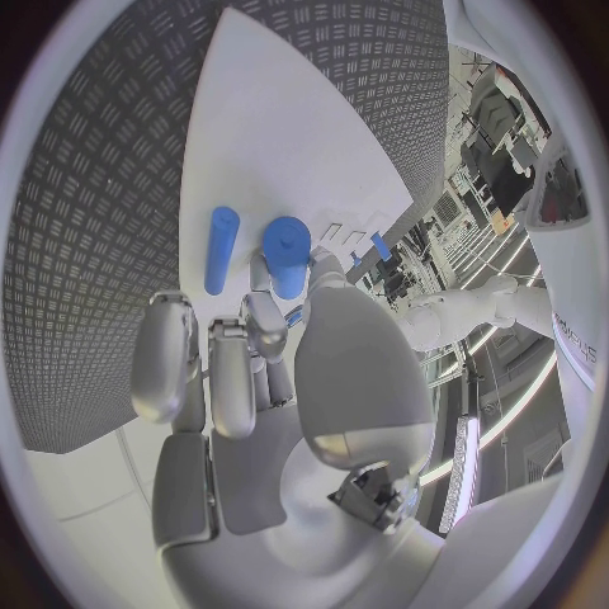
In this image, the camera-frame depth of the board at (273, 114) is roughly 2.4 inches.
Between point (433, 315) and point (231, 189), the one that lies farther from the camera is point (433, 315).
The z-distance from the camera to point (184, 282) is 4.3 inches.
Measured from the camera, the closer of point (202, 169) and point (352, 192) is point (202, 169).
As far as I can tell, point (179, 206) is 2.8 inches from the camera.
